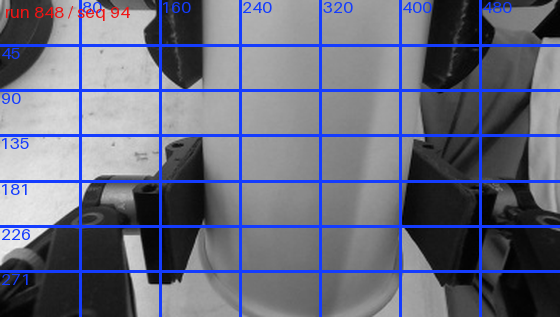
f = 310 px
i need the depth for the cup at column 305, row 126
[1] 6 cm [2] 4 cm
[1] 6 cm

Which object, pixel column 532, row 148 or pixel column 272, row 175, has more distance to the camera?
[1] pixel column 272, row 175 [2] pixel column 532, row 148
[2] pixel column 532, row 148

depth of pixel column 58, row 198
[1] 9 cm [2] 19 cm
[2] 19 cm

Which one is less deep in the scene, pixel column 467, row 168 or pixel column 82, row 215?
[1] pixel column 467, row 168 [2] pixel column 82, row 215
[2] pixel column 82, row 215

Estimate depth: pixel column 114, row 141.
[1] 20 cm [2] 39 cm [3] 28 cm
[1] 20 cm

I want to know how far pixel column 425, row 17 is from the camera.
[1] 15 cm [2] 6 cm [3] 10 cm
[2] 6 cm

